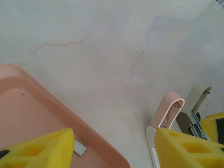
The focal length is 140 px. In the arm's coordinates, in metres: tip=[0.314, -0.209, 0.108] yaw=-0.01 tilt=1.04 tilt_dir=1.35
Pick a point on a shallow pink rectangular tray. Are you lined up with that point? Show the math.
Shallow pink rectangular tray: pixel (31, 118)
Where the gripper would land if it went straight down: (91, 148)
Error right in the image ≈ -0.070 m
Error up in the image ≈ 0.030 m
Image right, in the arm's axes = (cos(yaw), sin(yaw)) = (cos(-0.01), sin(-0.01)) = (1.000, -0.010)
Image up, in the arm's axes = (-sin(yaw), cos(yaw)) = (0.010, 1.000)
Move = error right * image right + error up * image up = -0.070 * (1.000, -0.010) + 0.030 * (0.010, 1.000) = (-0.070, 0.031) m
Target = tip + move = (0.314, -0.209) + (-0.070, 0.031) = (0.244, -0.178) m
Length of the move = sqrt((-0.070)^2 + 0.031^2) = 0.077 m
Lined up (within 0.02 m)? 0.077 >= 0.02, so no
